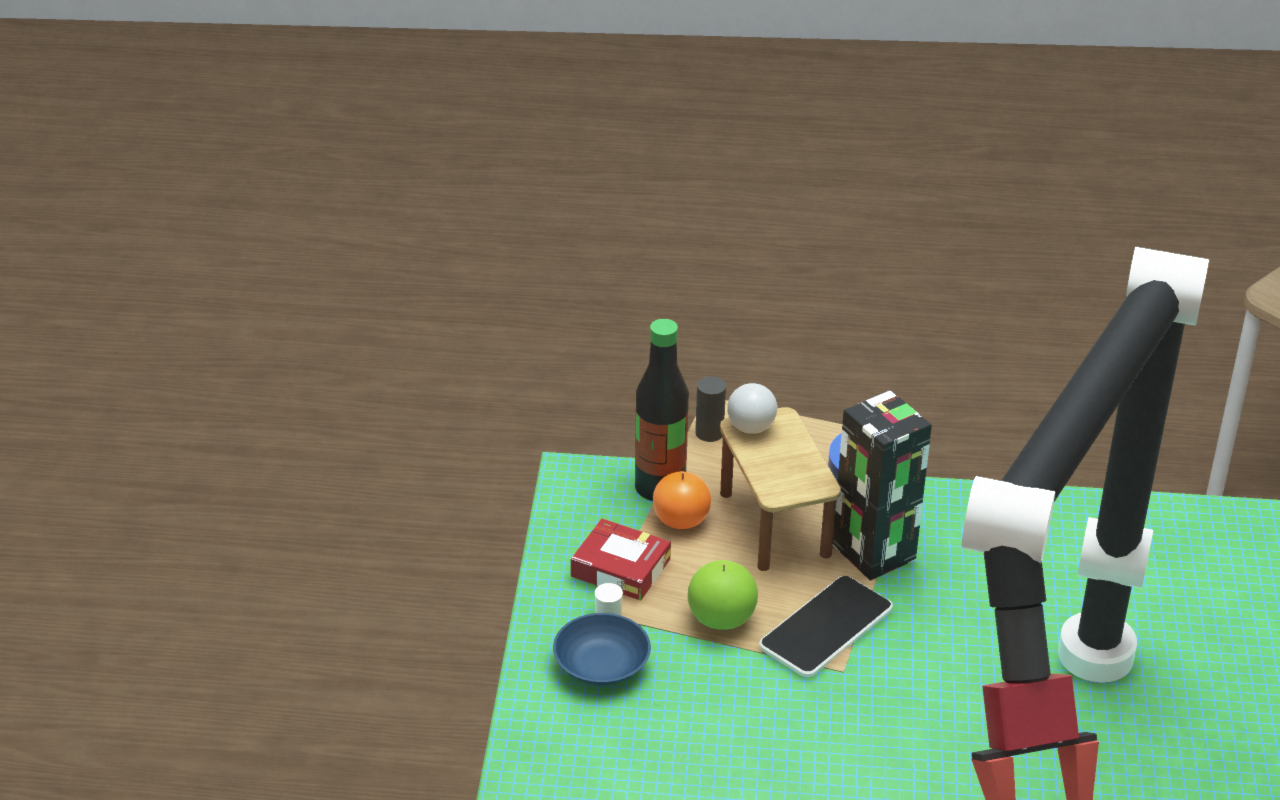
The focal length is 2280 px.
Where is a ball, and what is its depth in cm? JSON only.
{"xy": [752, 408], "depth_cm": 255.0}
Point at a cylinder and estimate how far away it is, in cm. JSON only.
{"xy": [608, 599], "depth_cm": 247.6}
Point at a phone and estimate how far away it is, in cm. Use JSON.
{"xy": [825, 626], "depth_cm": 247.7}
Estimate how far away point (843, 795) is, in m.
2.300
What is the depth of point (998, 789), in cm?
187.4
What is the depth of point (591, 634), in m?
2.464
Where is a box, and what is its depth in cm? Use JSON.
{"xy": [881, 484], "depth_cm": 246.0}
